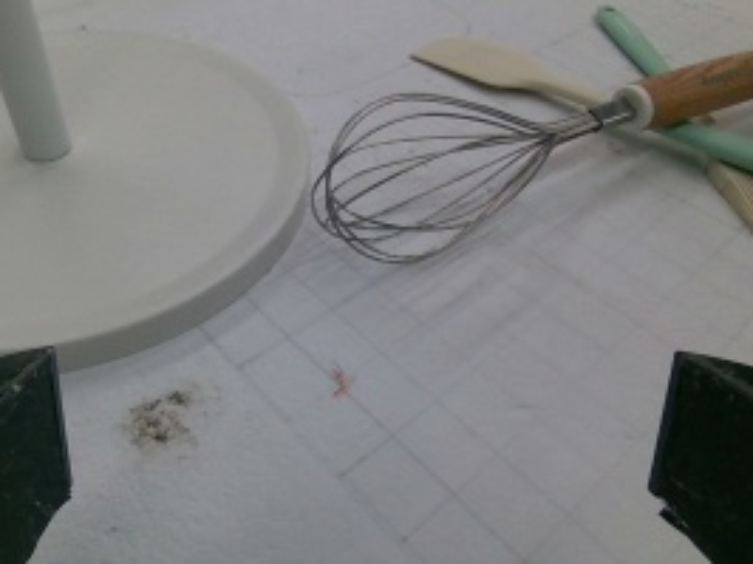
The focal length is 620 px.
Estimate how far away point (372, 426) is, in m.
0.181
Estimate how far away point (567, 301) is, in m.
0.216
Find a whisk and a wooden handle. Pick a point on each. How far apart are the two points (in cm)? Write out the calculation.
Whisk: at (437, 157), depth ≈ 26.9 cm
Wooden handle: at (723, 80), depth ≈ 26.7 cm
Gap in the image plane ≈ 13.0 cm
Depth gap = 26.9 - 26.7 = 0.2 cm
Total distance = √(gap in the image plane² + depth gap²) = √(13.0² + 0.2²) = 13.0 cm
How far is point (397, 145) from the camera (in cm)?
27.3
